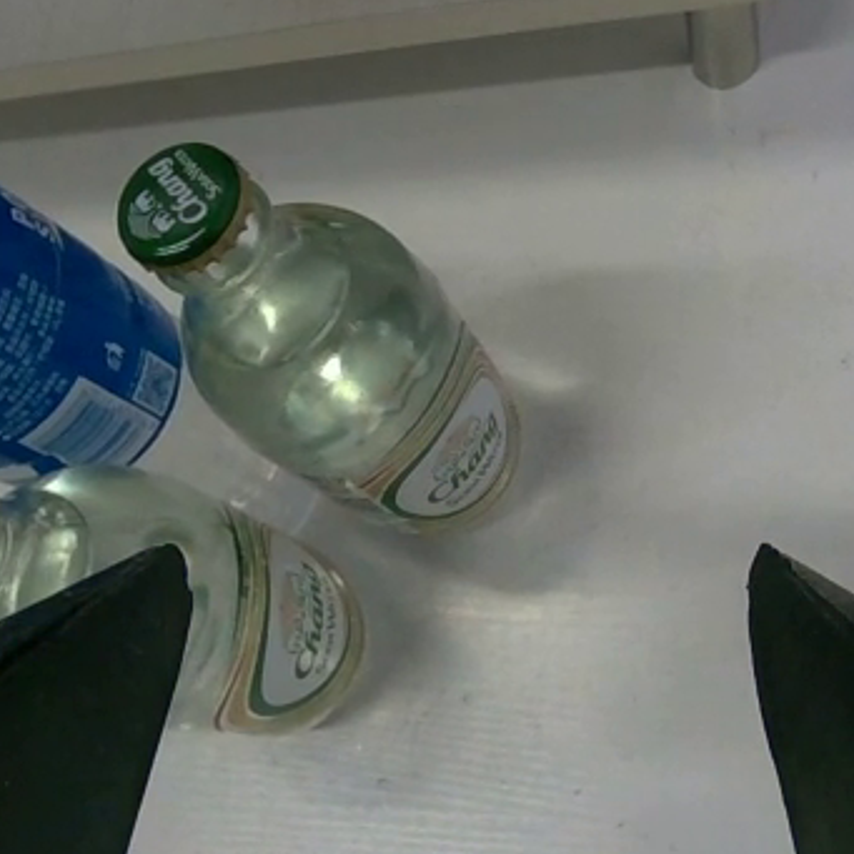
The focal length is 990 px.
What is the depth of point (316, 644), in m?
0.28
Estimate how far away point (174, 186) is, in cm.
18.9
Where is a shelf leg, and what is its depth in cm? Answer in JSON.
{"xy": [715, 36], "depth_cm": 33.4}
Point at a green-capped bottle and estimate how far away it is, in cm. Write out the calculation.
Position in the image: (331, 349)
Edges: (229, 425), (405, 249)
Size in the image = sqrt((405 - 229)**2 + (425 - 249)**2) = 249 px
Physical size ~ 5.8 cm
Distance = focal length * physical size / size in the image = 990 * 5.8 / 249 = 23.1 cm
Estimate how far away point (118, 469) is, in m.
0.23
